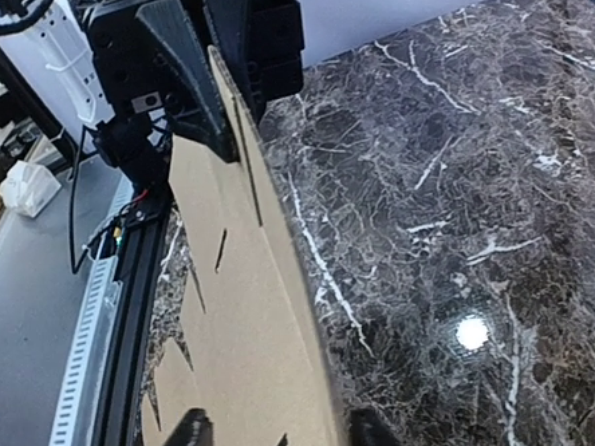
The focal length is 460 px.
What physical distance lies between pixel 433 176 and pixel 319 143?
0.176 m

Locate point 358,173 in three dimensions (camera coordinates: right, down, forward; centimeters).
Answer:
(7.0, -5.7, 52.2)

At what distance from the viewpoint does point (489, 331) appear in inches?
13.26

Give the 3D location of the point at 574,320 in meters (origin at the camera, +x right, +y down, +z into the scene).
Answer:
(0.215, 0.078, 0.308)

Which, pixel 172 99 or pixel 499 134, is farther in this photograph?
pixel 499 134

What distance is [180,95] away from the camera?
0.198 meters

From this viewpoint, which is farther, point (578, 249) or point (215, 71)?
point (578, 249)

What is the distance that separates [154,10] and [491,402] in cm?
32.5

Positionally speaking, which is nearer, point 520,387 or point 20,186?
point 520,387

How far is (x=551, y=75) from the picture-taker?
49.0 centimetres

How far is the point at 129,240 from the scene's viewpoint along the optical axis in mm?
623

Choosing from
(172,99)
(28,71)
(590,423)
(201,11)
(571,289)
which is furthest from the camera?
(28,71)

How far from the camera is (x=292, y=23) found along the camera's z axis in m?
0.212

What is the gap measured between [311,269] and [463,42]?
0.417 meters

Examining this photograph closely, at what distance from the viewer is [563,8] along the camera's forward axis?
1.869ft

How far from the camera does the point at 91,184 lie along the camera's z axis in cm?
79.9

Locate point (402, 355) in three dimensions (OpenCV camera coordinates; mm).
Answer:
(85, 108, 357)

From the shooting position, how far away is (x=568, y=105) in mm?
448

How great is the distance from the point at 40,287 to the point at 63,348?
0.167 meters

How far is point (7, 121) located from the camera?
1285 millimetres

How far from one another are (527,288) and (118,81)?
33.4 centimetres

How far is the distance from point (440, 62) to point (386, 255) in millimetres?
330

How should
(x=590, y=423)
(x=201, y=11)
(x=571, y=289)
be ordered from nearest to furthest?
(x=201, y=11) → (x=590, y=423) → (x=571, y=289)
